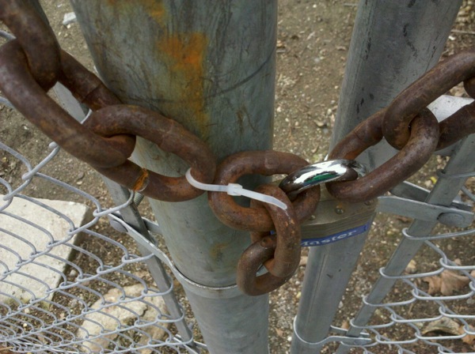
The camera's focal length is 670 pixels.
est. length of the rusted chain loop @ (164, 141): 60 millimeters
the rusted chain loop @ (164, 141) width: 36 millimeters
the rusty chain link @ (262, 168) grasp width: 39 millimeters
